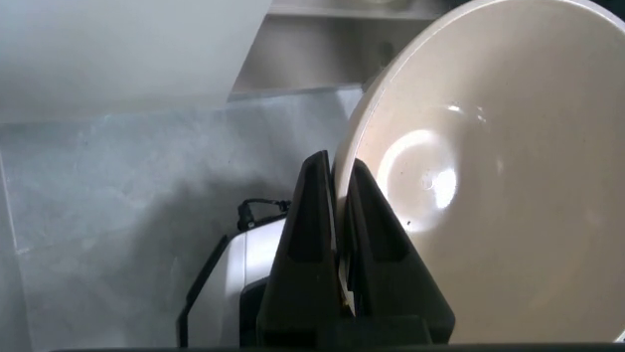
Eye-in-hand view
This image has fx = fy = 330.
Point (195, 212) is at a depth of 74.8 cm.
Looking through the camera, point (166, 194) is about 72.7 cm away.
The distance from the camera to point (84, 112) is 58.3 cm.
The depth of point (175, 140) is 75.7 cm.
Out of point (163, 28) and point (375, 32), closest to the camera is point (163, 28).
